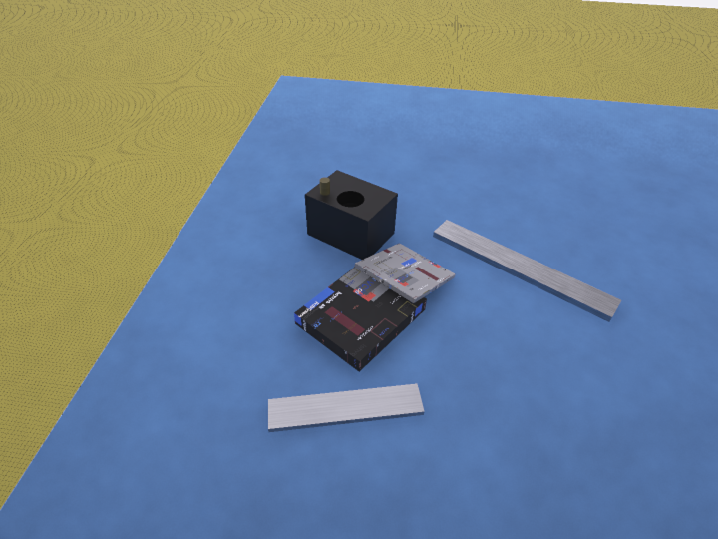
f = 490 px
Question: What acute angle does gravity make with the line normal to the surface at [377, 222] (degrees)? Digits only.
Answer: 90

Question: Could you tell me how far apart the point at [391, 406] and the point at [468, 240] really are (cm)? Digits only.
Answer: 22.9

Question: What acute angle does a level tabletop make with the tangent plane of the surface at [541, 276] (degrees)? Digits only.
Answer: 1

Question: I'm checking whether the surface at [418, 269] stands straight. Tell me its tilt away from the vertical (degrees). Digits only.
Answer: 75

